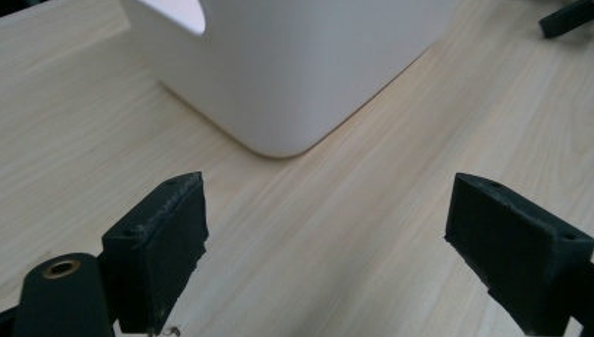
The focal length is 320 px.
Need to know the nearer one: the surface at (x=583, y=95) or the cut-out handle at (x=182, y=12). the cut-out handle at (x=182, y=12)
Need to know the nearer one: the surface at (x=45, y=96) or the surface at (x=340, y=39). the surface at (x=340, y=39)
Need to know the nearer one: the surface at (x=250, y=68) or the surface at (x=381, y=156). the surface at (x=250, y=68)
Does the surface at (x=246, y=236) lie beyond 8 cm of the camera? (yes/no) yes
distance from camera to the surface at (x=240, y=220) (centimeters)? 19.8 cm
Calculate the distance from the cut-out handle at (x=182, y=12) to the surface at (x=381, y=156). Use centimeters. 15.8 cm
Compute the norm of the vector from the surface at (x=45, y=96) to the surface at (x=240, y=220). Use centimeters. 21.4 cm
